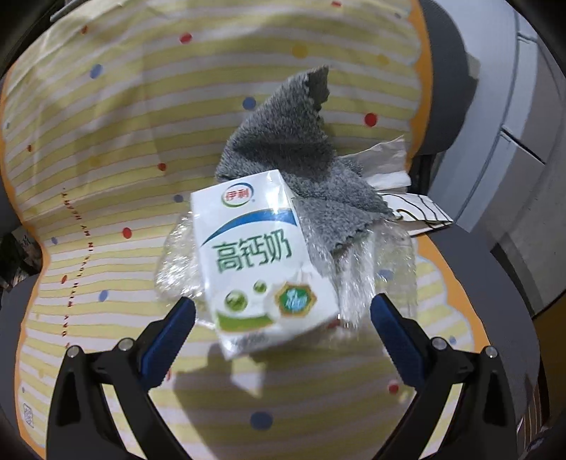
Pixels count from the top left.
> From where this photo was taken, how far away is point (455, 307)? (Unit: cm)
about 16.5 cm
> Camera distance of point (231, 82)? (Unit: cm)
about 14.2 cm
> Does point (429, 146) appear closer to the camera than point (112, 292) in this picture?
no
> Roughly how far is point (244, 156) from point (410, 258) in the actual scene? (Unit: cm)
about 18.0 cm
> Tell me the distance from the viewpoint to point (244, 156). (Unit: cm)
about 18.1 cm
